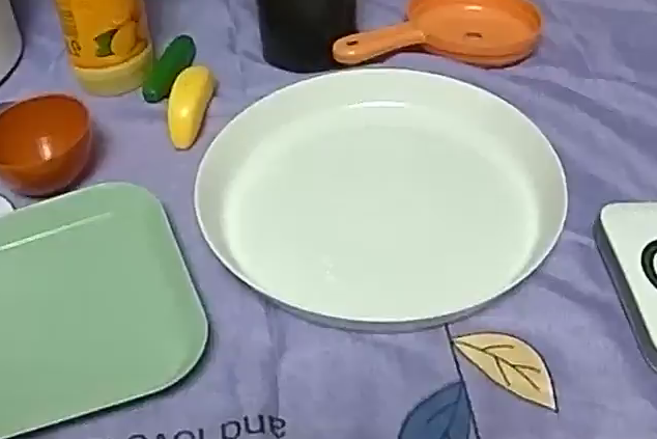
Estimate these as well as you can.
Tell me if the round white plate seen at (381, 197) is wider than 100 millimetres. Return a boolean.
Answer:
True
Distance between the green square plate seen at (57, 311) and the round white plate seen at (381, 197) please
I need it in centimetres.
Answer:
I get 17.5 centimetres.
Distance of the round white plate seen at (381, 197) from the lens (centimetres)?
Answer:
That's 39.6 centimetres.
